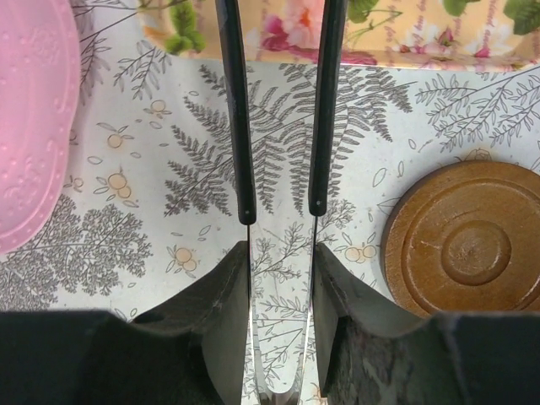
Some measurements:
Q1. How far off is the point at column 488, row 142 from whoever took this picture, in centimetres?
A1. 20.3 centimetres or so.

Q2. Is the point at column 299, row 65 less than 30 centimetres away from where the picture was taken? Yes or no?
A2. yes

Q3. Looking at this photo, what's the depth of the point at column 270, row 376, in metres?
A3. About 0.245 metres from the camera.

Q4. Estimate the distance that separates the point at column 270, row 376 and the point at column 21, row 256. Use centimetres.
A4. My estimate is 18.1 centimetres.

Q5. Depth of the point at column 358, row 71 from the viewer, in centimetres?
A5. That's 20.0 centimetres.

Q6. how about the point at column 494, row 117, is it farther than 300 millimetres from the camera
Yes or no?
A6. no

